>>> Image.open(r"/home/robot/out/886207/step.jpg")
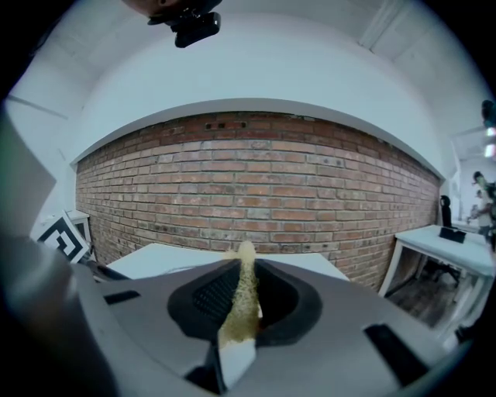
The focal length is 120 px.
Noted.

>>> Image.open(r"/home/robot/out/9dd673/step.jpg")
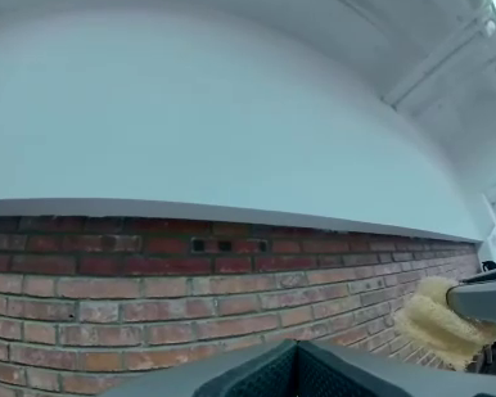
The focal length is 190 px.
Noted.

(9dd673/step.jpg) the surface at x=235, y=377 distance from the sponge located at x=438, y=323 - 184 mm
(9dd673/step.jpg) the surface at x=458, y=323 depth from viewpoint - 82 mm
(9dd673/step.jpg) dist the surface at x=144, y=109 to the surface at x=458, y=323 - 769 mm
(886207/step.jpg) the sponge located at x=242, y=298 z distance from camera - 89 mm
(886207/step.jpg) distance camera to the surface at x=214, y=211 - 575 mm
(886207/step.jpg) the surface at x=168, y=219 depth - 585 mm
